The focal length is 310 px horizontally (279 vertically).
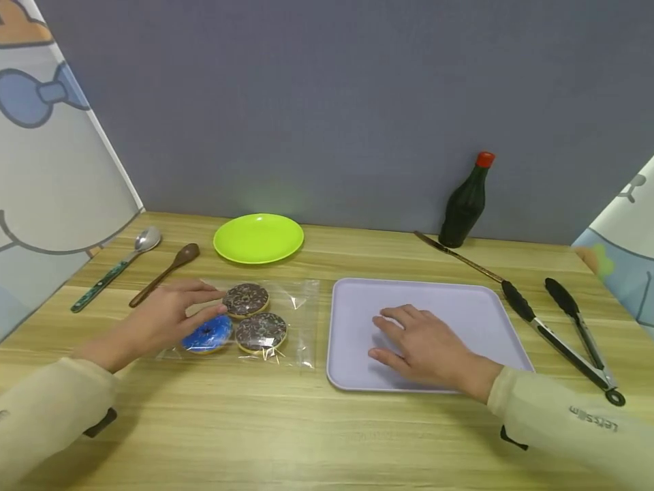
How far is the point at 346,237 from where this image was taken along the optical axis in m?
0.69

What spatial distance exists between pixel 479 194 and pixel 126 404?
65.9 cm

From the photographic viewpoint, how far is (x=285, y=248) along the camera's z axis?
609 mm

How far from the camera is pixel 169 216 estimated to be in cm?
73.2

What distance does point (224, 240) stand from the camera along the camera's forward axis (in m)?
0.61

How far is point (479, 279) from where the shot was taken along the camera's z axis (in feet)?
1.89

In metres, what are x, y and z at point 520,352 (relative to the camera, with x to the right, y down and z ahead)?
(0.297, 0.183, 0.444)

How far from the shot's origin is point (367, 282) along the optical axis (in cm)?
55.5

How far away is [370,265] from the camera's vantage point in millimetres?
597

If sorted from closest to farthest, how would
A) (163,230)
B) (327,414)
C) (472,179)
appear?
1. (327,414)
2. (472,179)
3. (163,230)

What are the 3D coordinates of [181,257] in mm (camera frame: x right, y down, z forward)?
(-264, 25, 593)

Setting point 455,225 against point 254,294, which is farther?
point 455,225

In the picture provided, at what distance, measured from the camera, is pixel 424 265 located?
605mm

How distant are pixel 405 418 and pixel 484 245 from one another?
47.3cm

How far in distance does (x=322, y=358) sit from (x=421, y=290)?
0.22 metres

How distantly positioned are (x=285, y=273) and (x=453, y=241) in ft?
1.21

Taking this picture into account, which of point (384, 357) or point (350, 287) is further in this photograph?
point (350, 287)

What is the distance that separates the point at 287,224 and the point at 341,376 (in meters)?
0.34

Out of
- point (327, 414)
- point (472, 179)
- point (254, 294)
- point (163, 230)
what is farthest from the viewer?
point (163, 230)

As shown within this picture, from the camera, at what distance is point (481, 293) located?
0.54m

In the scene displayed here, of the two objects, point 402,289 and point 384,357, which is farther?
point 402,289

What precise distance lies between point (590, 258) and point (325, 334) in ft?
2.09

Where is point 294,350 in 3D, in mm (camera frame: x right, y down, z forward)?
(-45, 166, 447)
